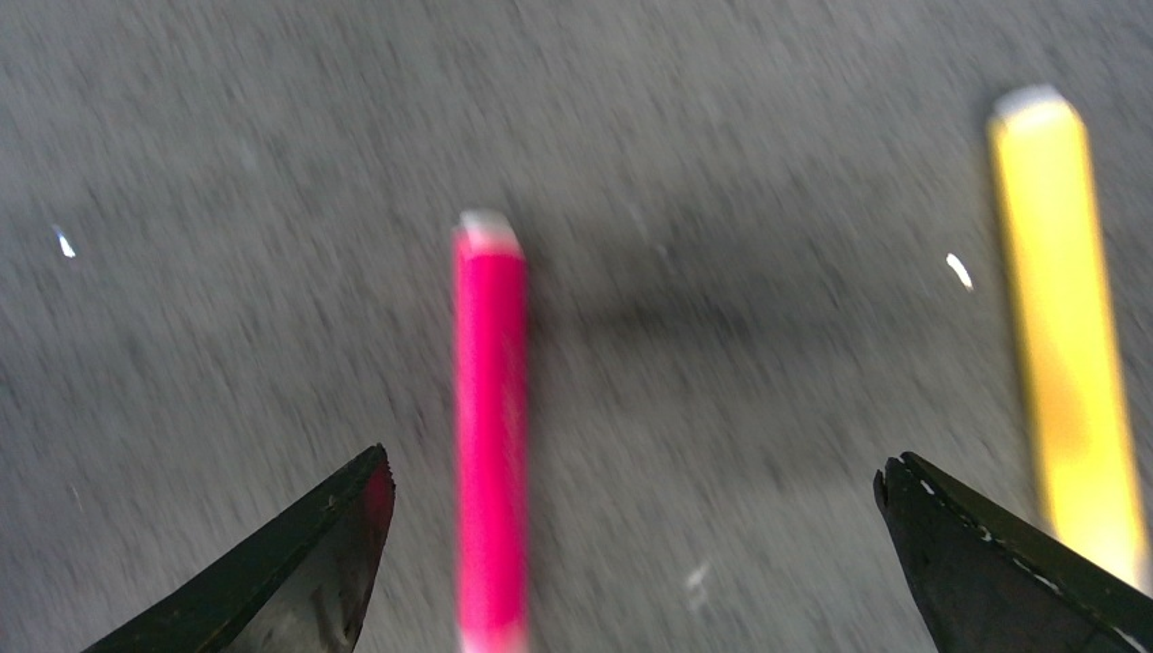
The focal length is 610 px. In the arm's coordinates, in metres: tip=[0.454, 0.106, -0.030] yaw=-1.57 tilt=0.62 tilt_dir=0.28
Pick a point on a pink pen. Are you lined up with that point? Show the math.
Pink pen: at (490, 259)
Going straight down, the gripper lands at: (653, 437)
Offset right in the picture ≈ -0.042 m
Offset up in the picture ≈ 0.045 m
Picture right, in the arm's axes = (cos(yaw), sin(yaw)) = (cos(-1.57), sin(-1.57)) = (0.001, -1.000)
Picture up, in the arm's axes = (-sin(yaw), cos(yaw)) = (1.000, 0.001)
Move = offset right · picture right + offset up · picture up = -0.042 · (0.001, -1.000) + 0.045 · (1.000, 0.001) = (0.045, 0.042) m
Target = tip + move = (0.454, 0.106) + (0.045, 0.042) = (0.499, 0.148) m
Length of the move = √(0.045² + 0.042²) = 0.062 m
Lined up (within 0.02 m)? 0.062 ≥ 0.02, so no
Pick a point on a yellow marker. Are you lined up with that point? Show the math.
Yellow marker: at (1066, 333)
Going straight down, the gripper lands at: (653, 437)
Offset right in the picture ≈ 0.096 m
Offset up in the picture ≈ 0.027 m
Picture right, in the arm's axes = (cos(yaw), sin(yaw)) = (cos(-1.57), sin(-1.57)) = (0.001, -1.000)
Picture up, in the arm's axes = (-sin(yaw), cos(yaw)) = (1.000, 0.001)
Move = offset right · picture right + offset up · picture up = 0.096 · (0.001, -1.000) + 0.027 · (1.000, 0.001) = (0.027, -0.096) m
Target = tip + move = (0.454, 0.106) + (0.027, -0.096) = (0.481, 0.010) m
Length of the move = √(0.027² + (-0.096)²) = 0.100 m
Lined up (within 0.02 m)? 0.100 ≥ 0.02, so no
